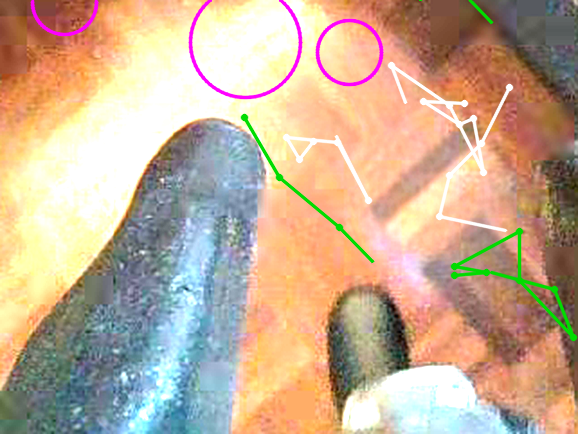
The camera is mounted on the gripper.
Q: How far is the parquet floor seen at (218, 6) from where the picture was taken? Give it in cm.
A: It's about 68.0 centimeters away.
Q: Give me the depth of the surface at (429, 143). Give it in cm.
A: About 66.7 centimeters from the camera.
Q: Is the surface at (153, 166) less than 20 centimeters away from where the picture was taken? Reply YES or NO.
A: YES.
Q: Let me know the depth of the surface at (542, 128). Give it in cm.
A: It's 65.8 centimeters away.
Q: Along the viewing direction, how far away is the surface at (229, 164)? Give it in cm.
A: 8.9 centimeters or so.
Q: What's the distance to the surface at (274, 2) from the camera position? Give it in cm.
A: 67.5 centimeters or so.
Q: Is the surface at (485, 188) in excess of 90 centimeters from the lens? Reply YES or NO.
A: NO.
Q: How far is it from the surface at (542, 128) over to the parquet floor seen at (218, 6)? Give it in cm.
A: Somewhere around 32.5 centimeters.
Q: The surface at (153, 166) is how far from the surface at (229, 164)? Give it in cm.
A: They're about 0.9 centimeters apart.
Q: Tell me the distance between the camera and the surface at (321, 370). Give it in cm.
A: The depth is 68.4 centimeters.
